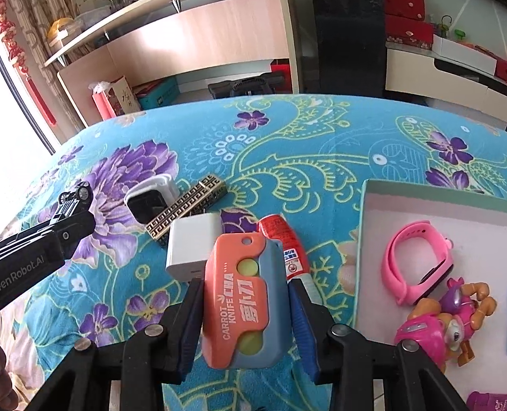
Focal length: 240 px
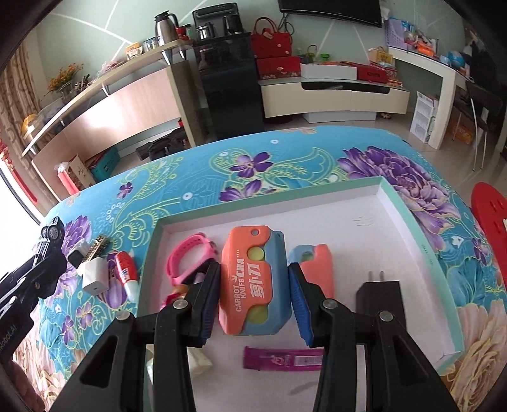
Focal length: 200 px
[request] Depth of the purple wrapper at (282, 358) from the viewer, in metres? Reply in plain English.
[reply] The purple wrapper at (282, 358) has a depth from the camera of 0.122 metres.
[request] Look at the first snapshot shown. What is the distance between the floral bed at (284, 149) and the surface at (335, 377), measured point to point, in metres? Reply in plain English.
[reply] From the floral bed at (284, 149) to the surface at (335, 377) it is 0.217 metres.
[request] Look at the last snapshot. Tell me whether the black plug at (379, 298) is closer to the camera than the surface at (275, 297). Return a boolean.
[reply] False
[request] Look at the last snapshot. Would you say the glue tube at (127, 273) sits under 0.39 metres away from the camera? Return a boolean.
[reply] True
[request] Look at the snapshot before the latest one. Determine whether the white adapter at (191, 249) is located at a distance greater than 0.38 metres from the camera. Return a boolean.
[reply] False
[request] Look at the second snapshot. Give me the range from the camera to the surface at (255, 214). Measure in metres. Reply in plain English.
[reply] The surface at (255, 214) sits 0.229 metres from the camera.
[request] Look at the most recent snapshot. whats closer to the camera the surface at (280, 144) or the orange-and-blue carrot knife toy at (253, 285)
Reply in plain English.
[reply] Between the surface at (280, 144) and the orange-and-blue carrot knife toy at (253, 285), the one more in the foreground is the orange-and-blue carrot knife toy at (253, 285).
